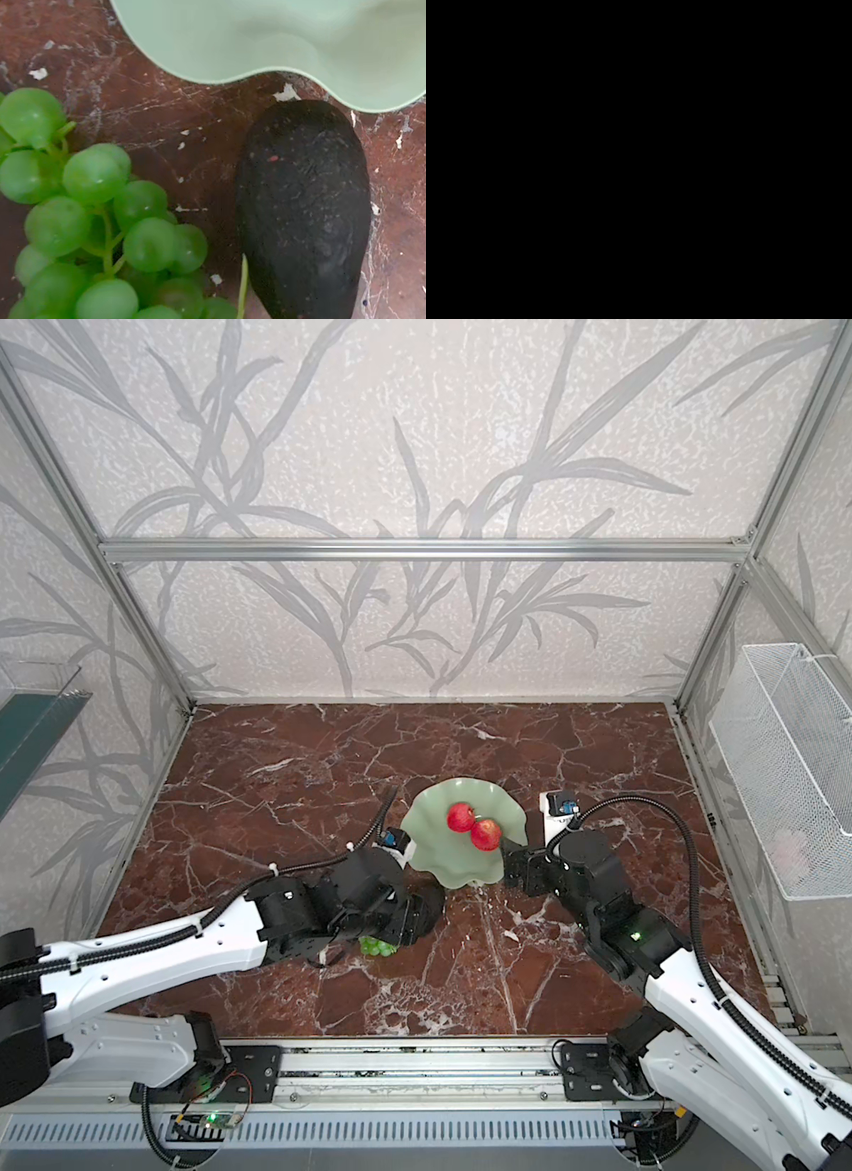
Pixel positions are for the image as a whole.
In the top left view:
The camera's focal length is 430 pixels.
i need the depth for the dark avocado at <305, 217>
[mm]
155 mm
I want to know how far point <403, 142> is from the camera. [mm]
208 mm
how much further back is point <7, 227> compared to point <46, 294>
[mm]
48 mm
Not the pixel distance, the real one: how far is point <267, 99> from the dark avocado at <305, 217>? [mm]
77 mm
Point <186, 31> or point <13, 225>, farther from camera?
Point <13, 225>
